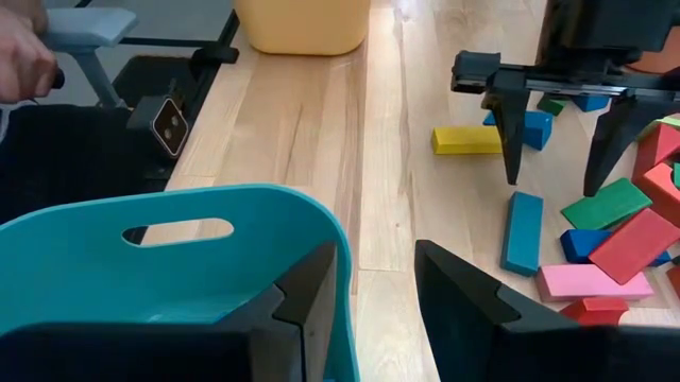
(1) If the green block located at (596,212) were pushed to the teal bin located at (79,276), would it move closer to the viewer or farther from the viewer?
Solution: Closer.
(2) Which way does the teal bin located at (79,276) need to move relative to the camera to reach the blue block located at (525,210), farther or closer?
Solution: Farther.
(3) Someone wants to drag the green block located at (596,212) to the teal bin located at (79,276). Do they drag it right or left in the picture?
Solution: Left.
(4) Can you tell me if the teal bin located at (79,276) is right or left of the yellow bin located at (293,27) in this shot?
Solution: Left.
